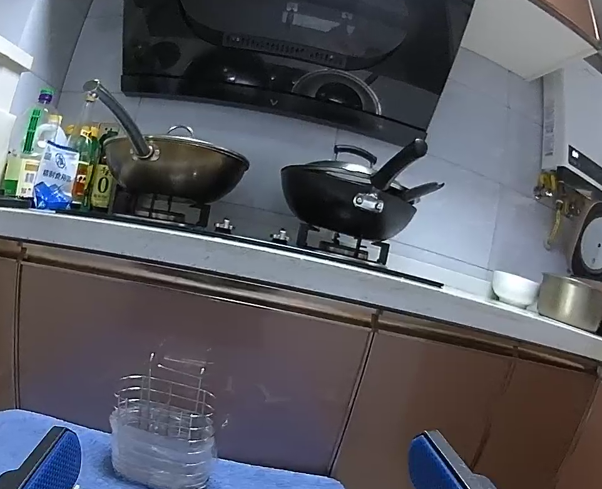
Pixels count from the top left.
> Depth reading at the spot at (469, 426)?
59.8 cm
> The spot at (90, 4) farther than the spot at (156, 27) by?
14.5 cm
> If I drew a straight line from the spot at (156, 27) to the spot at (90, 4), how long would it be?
45.3 cm
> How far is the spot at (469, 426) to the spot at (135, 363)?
58.8 cm
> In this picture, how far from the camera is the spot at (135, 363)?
52.1 cm
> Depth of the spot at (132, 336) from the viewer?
51.8 cm
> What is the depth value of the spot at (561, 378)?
62.4 cm
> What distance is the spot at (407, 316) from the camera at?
56.9 cm
